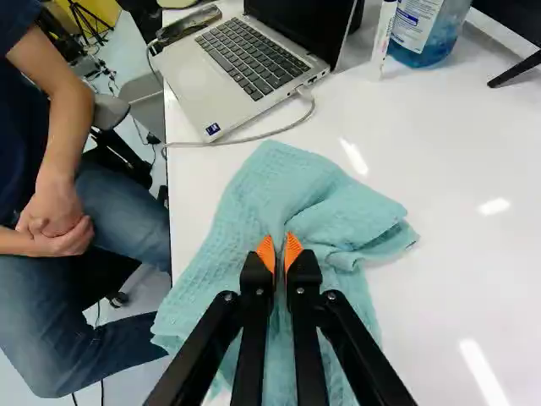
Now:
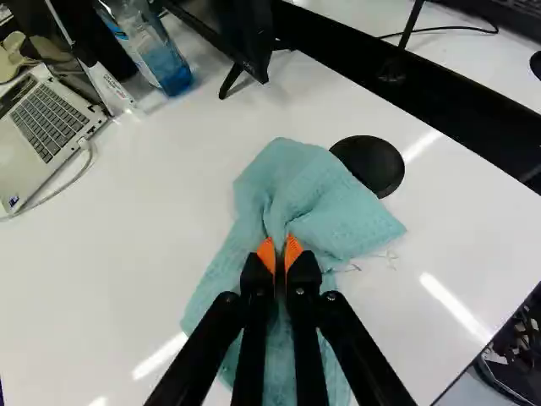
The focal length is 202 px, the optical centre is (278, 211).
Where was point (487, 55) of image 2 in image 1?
out of view
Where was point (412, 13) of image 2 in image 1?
out of view
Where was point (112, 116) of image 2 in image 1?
[334, 70]
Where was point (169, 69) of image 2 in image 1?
[442, 36]
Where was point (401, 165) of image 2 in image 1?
out of view
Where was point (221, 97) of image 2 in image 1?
[490, 85]
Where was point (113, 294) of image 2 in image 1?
[368, 283]
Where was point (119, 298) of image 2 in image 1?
[378, 291]
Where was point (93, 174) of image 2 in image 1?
[314, 128]
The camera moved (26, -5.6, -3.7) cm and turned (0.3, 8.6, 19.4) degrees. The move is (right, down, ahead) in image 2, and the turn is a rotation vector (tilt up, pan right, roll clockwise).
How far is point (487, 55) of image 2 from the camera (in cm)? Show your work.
Same point in image 1: out of view, so can't triangulate
Depth ≈ 25.9 cm
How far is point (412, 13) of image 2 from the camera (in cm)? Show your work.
Same point in image 1: out of view, so can't triangulate
Depth ≈ 24.5 cm
